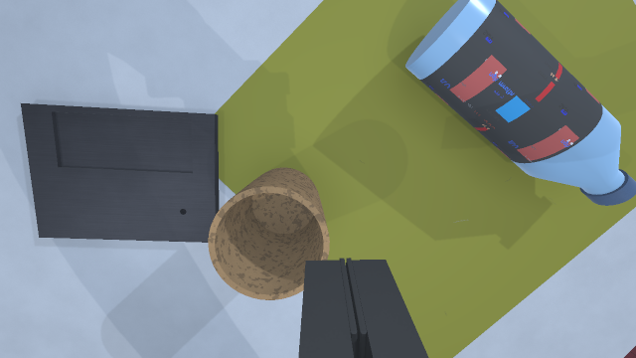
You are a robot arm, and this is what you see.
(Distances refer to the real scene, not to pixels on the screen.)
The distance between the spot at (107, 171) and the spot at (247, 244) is 5.6 in.
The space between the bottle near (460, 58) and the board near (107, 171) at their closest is 6.4 in.
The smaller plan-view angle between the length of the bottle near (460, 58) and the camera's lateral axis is 38 deg.
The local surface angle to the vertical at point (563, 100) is 89 deg.
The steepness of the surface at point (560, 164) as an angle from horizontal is 48 deg.
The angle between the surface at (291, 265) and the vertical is 0 deg.
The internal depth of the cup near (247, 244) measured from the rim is 3.6 in.
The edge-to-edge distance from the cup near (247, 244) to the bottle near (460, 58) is 4.6 in.
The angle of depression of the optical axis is 80 deg.
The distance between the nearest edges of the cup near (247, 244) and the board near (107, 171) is 1.1 in.
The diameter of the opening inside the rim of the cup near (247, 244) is 2.4 in.
